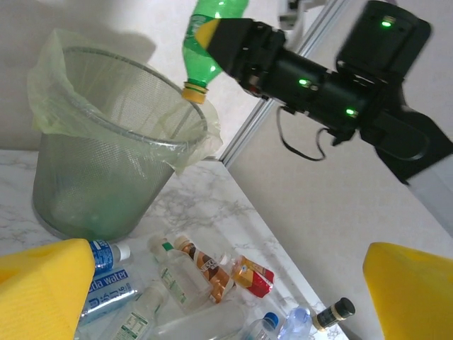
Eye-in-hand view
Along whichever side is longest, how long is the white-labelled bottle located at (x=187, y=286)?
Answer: 16.7 cm
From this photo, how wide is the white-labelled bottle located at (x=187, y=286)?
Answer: 6.7 cm
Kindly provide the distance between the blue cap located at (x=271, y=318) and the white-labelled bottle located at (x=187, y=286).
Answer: 20.2 cm
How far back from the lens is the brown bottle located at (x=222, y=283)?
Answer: 55.0 cm
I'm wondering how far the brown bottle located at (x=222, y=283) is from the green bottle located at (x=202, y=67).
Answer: 41.4 cm
